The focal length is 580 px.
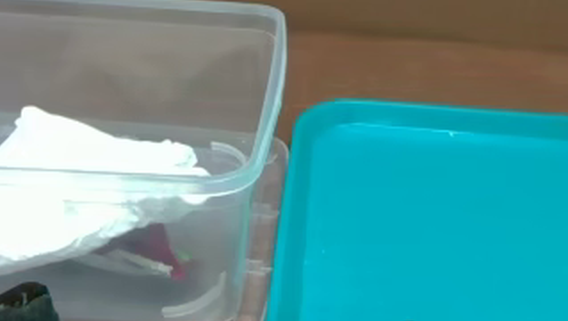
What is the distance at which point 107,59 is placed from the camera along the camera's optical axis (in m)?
0.40

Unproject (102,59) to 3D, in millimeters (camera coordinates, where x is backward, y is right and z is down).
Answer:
(-396, -121, -68)

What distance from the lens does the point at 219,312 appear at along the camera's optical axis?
11.35 inches

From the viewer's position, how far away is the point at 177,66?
1.285 ft

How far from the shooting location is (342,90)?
0.50 m

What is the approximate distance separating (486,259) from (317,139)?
0.497 feet

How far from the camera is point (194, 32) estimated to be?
1.226 feet

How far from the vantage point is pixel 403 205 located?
0.37m

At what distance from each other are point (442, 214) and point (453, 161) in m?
0.06

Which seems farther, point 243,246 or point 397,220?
point 397,220

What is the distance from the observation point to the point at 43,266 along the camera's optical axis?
27.0 cm

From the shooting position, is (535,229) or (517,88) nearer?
(535,229)

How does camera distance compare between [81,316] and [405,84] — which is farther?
[405,84]

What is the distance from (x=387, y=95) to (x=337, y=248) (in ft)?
0.65

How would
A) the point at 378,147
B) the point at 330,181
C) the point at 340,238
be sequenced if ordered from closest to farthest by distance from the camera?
the point at 340,238 → the point at 330,181 → the point at 378,147

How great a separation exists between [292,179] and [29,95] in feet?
0.66

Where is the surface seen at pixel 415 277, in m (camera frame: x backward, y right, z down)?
(-0.322, 0.074, 0.064)

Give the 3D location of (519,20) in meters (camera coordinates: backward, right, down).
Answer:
(-0.584, 0.250, -0.148)

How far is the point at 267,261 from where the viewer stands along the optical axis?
32.6 centimetres

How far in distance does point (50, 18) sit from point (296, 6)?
290 mm

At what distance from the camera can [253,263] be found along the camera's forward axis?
1.069 ft

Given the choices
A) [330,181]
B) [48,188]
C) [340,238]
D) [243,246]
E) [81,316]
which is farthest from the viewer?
[330,181]

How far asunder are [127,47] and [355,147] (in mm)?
172
